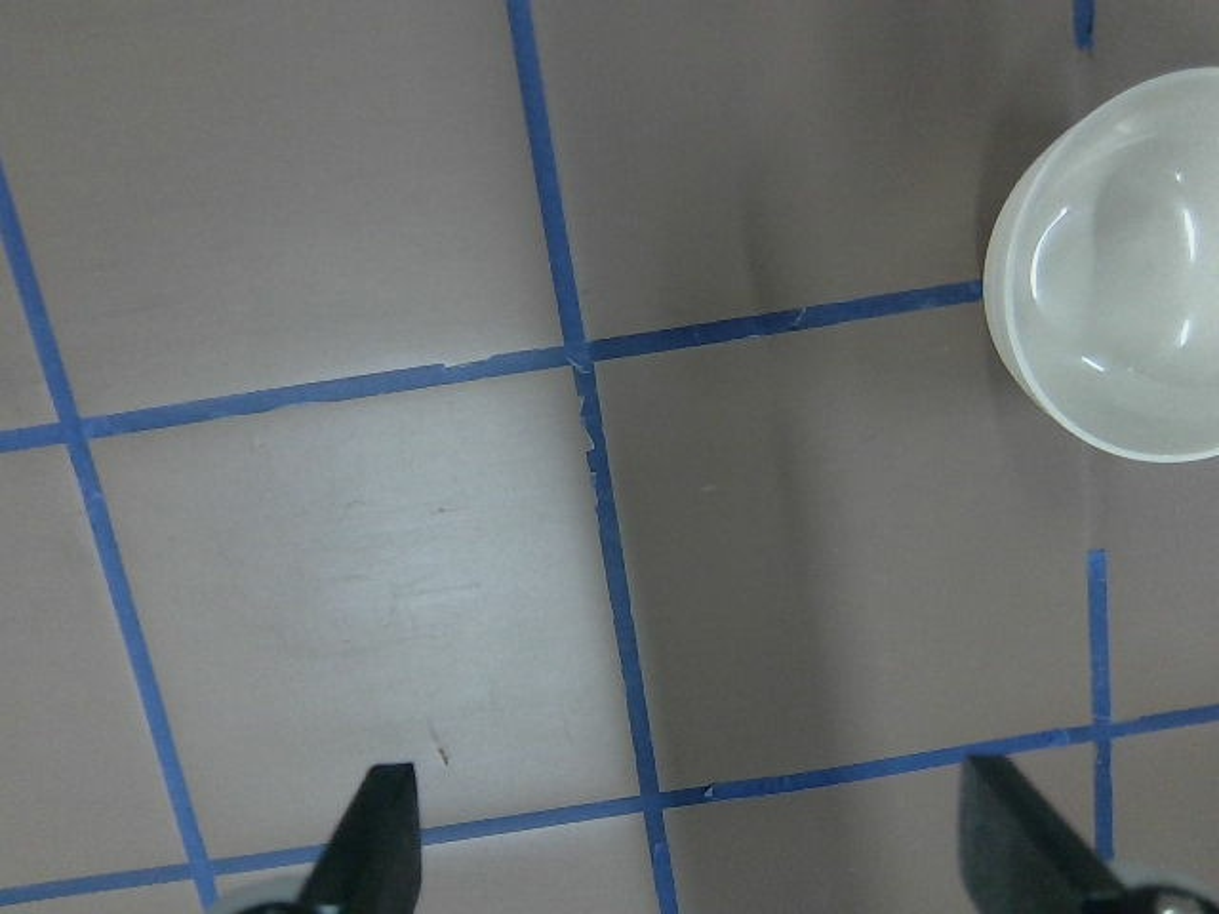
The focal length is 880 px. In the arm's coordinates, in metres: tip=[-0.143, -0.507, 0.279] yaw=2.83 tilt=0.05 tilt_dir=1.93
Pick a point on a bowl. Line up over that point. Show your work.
Bowl: pixel (1101, 252)
Spot straight below the gripper: (627, 496)
Offset right in the image ≈ 0.223 m
Offset up in the image ≈ 0.110 m
Image right, in the arm's axes = (cos(yaw), sin(yaw)) = (cos(2.83), sin(2.83)) = (-0.952, 0.307)
Image up, in the arm's axes = (-sin(yaw), cos(yaw)) = (-0.307, -0.952)
Move = offset right × image right + offset up × image up = 0.223 × (-0.952, 0.307) + 0.110 × (-0.307, -0.952) = (-0.246, -0.036) m
Target = tip + move = (-0.143, -0.507) + (-0.246, -0.036) = (-0.389, -0.543) m
Distance to move = √((-0.246)² + (-0.036)²) = 0.249 m
Lined up to begin with (within 0.02 m)? 0.249 ≥ 0.02, so no
